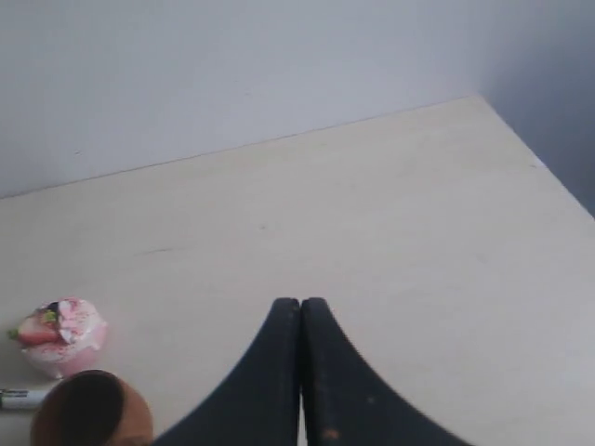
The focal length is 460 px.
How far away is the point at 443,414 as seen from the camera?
38.3 cm

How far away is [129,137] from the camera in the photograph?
557mm

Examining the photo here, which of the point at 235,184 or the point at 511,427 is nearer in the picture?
the point at 511,427

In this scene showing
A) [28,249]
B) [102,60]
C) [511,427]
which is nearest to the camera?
[511,427]

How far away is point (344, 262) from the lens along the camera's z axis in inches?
19.24

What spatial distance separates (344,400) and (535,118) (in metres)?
0.793

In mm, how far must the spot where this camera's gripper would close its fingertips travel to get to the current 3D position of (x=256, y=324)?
339

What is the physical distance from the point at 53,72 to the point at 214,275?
0.265 meters

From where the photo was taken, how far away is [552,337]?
42.3 centimetres

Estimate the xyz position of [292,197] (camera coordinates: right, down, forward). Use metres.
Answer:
(-0.004, -0.009, 0.555)

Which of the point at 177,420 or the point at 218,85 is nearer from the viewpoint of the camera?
the point at 177,420

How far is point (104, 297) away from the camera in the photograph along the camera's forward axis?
47.6 cm

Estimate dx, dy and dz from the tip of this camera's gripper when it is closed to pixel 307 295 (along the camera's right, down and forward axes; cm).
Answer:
(1.0, 5.9, 34.5)

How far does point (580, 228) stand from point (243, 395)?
21.14 inches

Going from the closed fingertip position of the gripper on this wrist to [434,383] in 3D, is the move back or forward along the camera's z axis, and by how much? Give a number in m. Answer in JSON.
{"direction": "forward", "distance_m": 0.281}

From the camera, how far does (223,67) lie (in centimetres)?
52.0

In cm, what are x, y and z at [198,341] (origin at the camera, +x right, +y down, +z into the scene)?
(-9.3, 13.0, 43.8)

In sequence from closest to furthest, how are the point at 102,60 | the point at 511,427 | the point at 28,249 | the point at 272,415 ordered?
1. the point at 272,415
2. the point at 511,427
3. the point at 102,60
4. the point at 28,249

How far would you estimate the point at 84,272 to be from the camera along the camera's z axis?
0.497 metres

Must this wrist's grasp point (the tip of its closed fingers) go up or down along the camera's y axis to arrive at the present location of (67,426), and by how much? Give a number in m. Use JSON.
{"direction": "down", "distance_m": 0.135}

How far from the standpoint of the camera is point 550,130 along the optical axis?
0.784m

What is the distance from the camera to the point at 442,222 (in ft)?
1.704

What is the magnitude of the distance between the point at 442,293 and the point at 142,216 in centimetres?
34.9

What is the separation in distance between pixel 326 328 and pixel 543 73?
0.711 metres

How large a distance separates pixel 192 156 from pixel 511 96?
477mm

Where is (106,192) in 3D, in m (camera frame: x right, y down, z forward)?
(-0.236, -0.015, 0.575)
